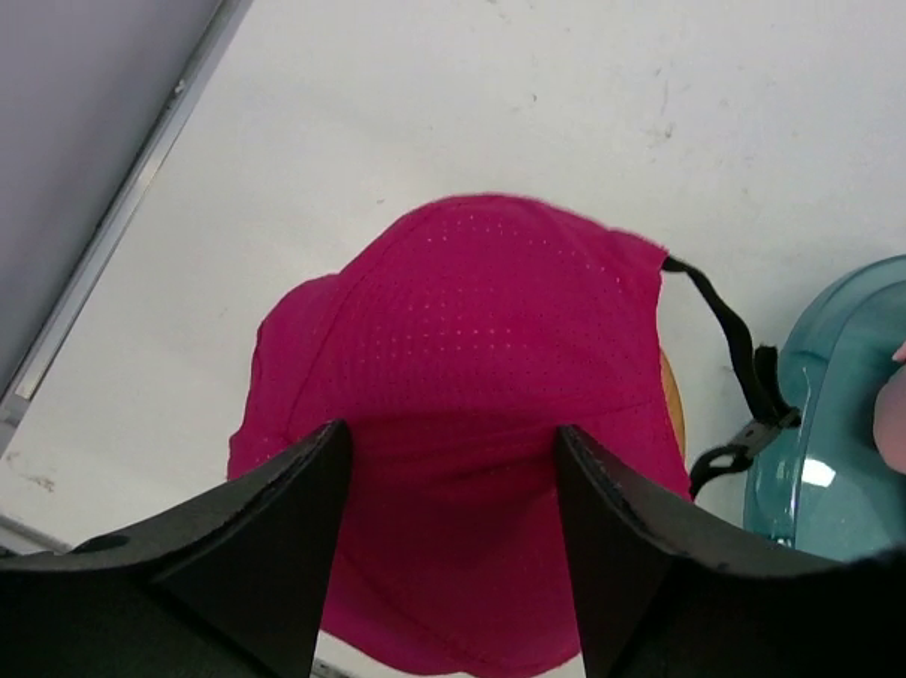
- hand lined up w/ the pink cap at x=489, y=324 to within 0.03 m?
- yep
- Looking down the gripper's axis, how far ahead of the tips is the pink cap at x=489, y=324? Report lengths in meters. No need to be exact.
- 0.02 m
